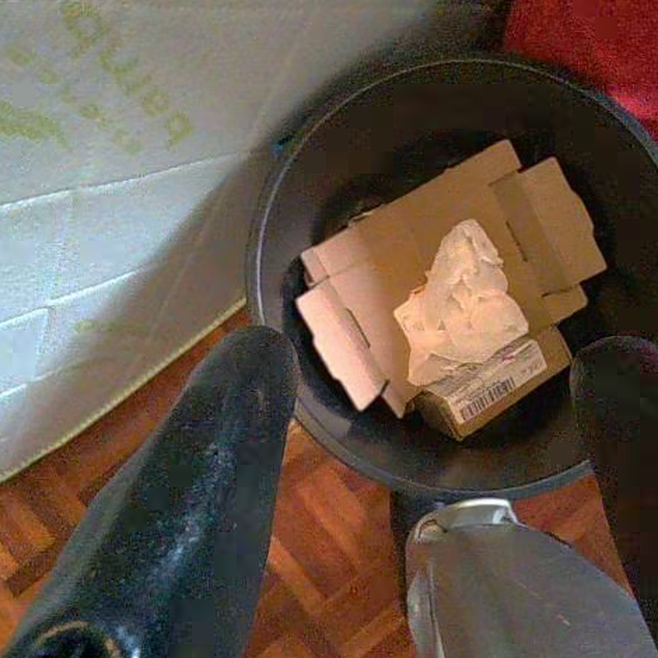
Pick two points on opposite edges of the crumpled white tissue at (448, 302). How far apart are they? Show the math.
True span ≈ 10.0 cm
Edges: (399, 324), (506, 277)
Span in pixels = √((506 - 399)² + (324 - 277)²) = 117 px
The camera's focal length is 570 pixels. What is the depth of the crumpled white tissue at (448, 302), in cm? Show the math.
Depth = focal length · true span / span in pixels = 570 · 10.0 / 117 = 48.7 cm
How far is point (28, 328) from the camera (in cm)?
36.2
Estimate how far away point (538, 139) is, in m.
0.424
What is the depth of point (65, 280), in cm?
34.2
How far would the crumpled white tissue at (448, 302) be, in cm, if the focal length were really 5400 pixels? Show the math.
Depth = focal length · true span / span in pixels = 5400 · 10.0 / 117 = 461.5 cm
